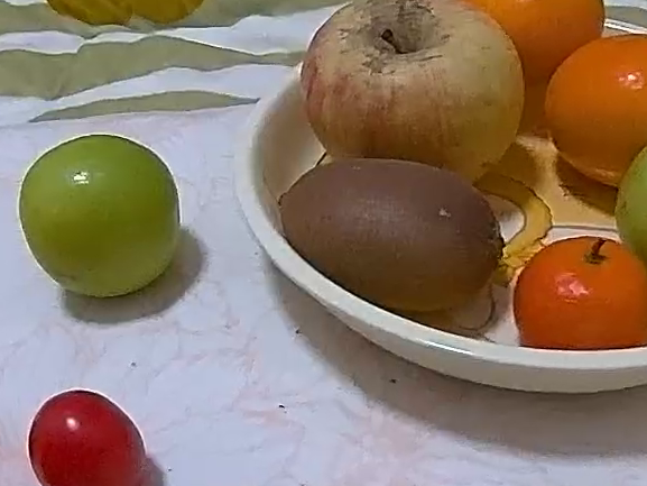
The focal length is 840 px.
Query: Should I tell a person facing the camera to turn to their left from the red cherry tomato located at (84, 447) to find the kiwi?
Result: Yes.
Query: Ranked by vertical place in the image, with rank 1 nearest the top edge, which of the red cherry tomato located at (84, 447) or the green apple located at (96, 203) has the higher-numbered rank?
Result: The red cherry tomato.
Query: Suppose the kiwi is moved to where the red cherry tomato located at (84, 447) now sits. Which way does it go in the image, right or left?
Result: Left.
